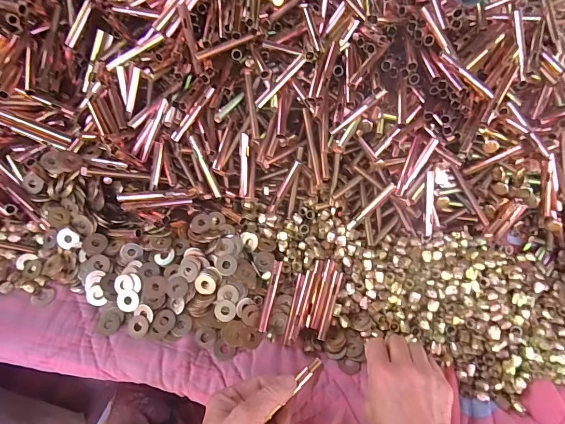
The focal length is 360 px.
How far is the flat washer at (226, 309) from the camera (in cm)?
41.8
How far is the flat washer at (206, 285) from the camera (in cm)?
41.9
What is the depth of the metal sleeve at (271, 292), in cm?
42.9
